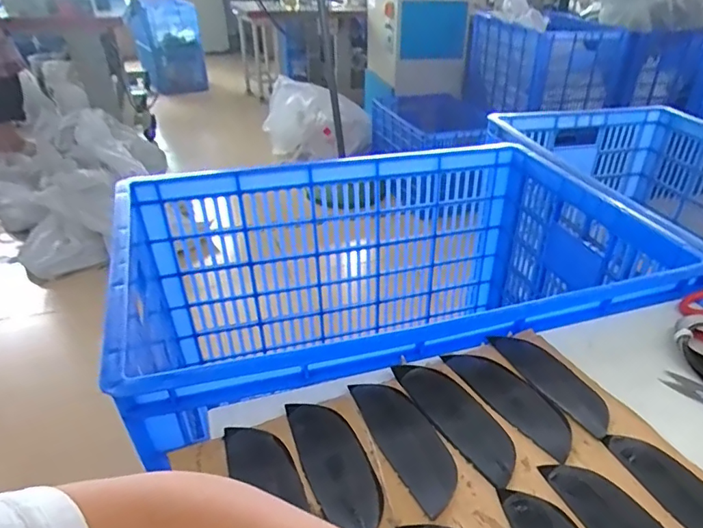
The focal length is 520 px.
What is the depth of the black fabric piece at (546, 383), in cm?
47.7
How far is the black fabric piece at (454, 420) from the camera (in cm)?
43.5
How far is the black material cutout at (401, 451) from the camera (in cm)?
41.3
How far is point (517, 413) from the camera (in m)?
0.45
